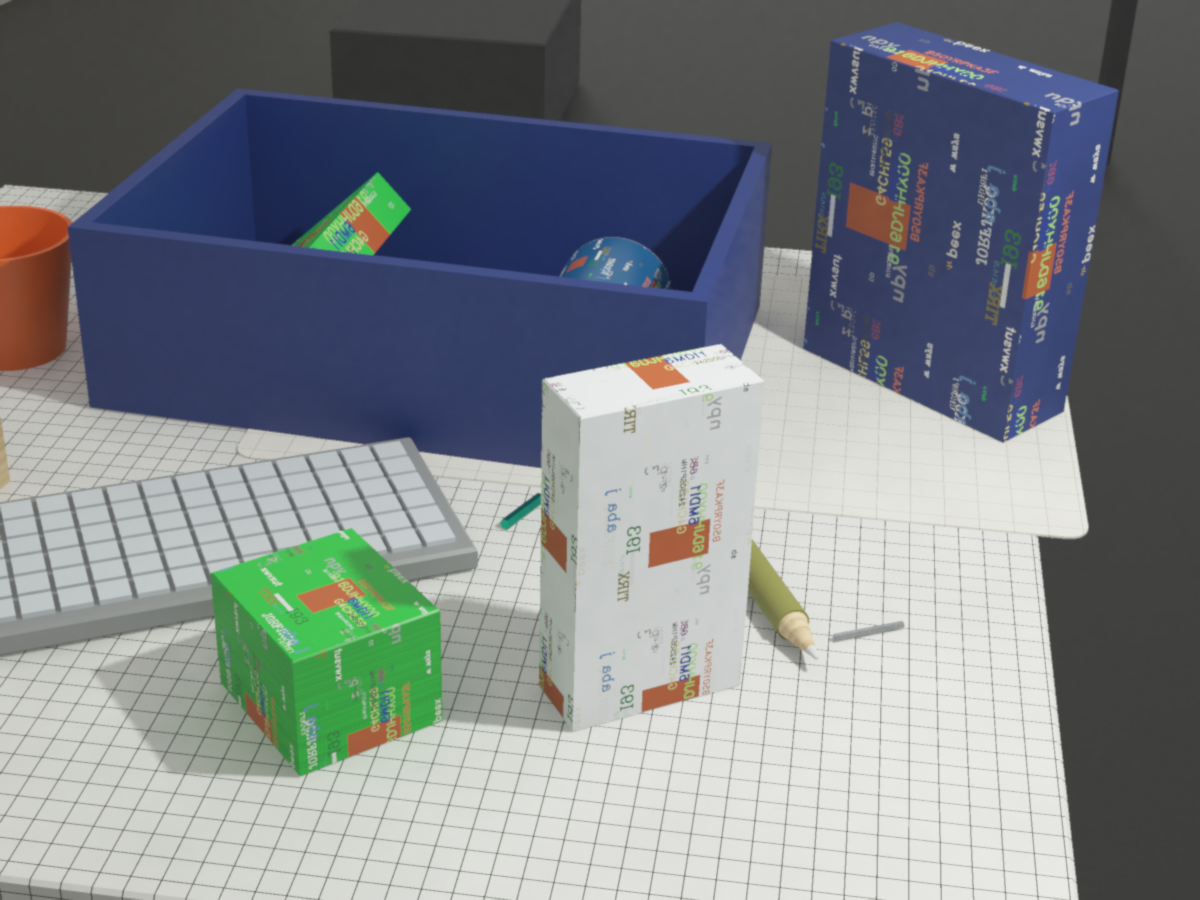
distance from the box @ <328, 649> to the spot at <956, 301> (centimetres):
48.8
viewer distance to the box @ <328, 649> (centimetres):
82.9
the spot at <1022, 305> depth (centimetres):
109.5
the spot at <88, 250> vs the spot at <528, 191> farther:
spot at <528, 191>
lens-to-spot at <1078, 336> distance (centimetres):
304.5
